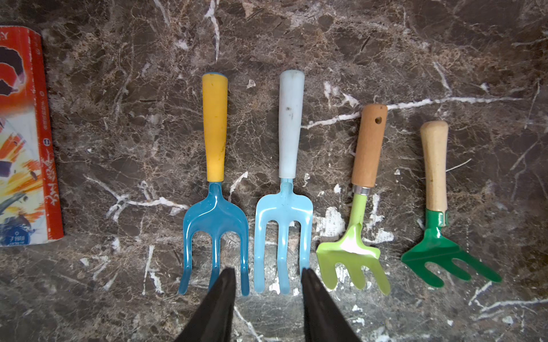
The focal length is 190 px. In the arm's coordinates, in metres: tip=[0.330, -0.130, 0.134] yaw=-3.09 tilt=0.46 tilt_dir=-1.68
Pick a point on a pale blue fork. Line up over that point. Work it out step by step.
Pale blue fork: at (284, 207)
Where the gripper would land: (260, 219)
Gap right in the image ≈ 0.026 m
Gap up in the image ≈ 0.012 m
Image right, in the arm's axes = (cos(yaw), sin(yaw)) = (cos(-3.09), sin(-3.09)) = (-0.999, -0.052)
Image up, in the arm's axes = (-sin(yaw), cos(yaw)) = (0.052, -0.999)
Move = gap right × image right + gap up × image up = 0.026 × (-0.999, -0.052) + 0.012 × (0.052, -0.999) = (-0.025, -0.013) m
Target = tip + move = (0.330, -0.130) + (-0.025, -0.013) = (0.305, -0.143) m
Distance to move = √((-0.025)² + (-0.013)²) = 0.028 m
Lined up before the move (within 0.02 m)? 0.028 ≥ 0.02, so no
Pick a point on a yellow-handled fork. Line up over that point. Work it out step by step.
Yellow-handled fork: at (214, 207)
Where the gripper would land: (260, 219)
Gap right in the image ≈ -0.048 m
Gap up in the image ≈ 0.014 m
Image right, in the arm's axes = (cos(yaw), sin(yaw)) = (cos(-3.09), sin(-3.09)) = (-0.999, -0.052)
Image up, in the arm's axes = (-sin(yaw), cos(yaw)) = (0.052, -0.999)
Move = gap right × image right + gap up × image up = -0.048 × (-0.999, -0.052) + 0.014 × (0.052, -0.999) = (0.049, -0.011) m
Target = tip + move = (0.330, -0.130) + (0.049, -0.011) = (0.379, -0.141) m
Distance to move = √(0.049² + (-0.011)²) = 0.050 m
Lined up before the move (within 0.02 m)? 0.050 ≥ 0.02, so no
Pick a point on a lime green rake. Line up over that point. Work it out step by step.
Lime green rake: at (356, 251)
Where the gripper would land: (260, 219)
Gap right in the image ≈ 0.109 m
Gap up in the image ≈ -0.039 m
Image right, in the arm's axes = (cos(yaw), sin(yaw)) = (cos(-3.09), sin(-3.09)) = (-0.999, -0.052)
Image up, in the arm's axes = (-sin(yaw), cos(yaw)) = (0.052, -0.999)
Move = gap right × image right + gap up × image up = 0.109 × (-0.999, -0.052) + (-0.039) × (0.052, -0.999) = (-0.111, 0.033) m
Target = tip + move = (0.330, -0.130) + (-0.111, 0.033) = (0.219, -0.097) m
Distance to move = √((-0.111)² + 0.033²) = 0.116 m
Lined up before the move (within 0.02 m)? 0.116 ≥ 0.02, so no
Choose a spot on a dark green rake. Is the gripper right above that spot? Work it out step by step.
Dark green rake: at (435, 248)
Where the gripper would land: (260, 219)
Gap right in the image ≈ 0.198 m
Gap up in the image ≈ -0.035 m
Image right, in the arm's axes = (cos(yaw), sin(yaw)) = (cos(-3.09), sin(-3.09)) = (-0.999, -0.052)
Image up, in the arm's axes = (-sin(yaw), cos(yaw)) = (0.052, -0.999)
Move = gap right × image right + gap up × image up = 0.198 × (-0.999, -0.052) + (-0.035) × (0.052, -0.999) = (-0.200, 0.025) m
Target = tip + move = (0.330, -0.130) + (-0.200, 0.025) = (0.130, -0.105) m
Distance to move = √((-0.200)² + 0.025²) = 0.202 m
Lined up (within 0.02 m)? 0.202 ≥ 0.02, so no
